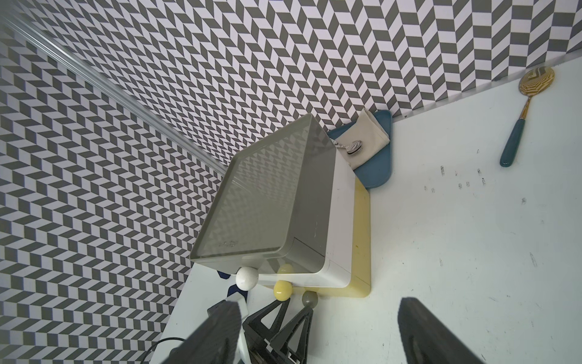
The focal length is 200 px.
The yellow knob at [283, 288] sideways from the fingers: how far?
(A) 0.034 m to the left
(B) 0.034 m to the right
Answer:
A
The white knob at [247, 274] sideways from the fingers: how far?
(A) 0.074 m to the right
(B) 0.074 m to the left
Answer:
B
What's the camera depth reading for the white knob at [247, 274]?
(A) 0.410 m
(B) 0.254 m
Answer:
B
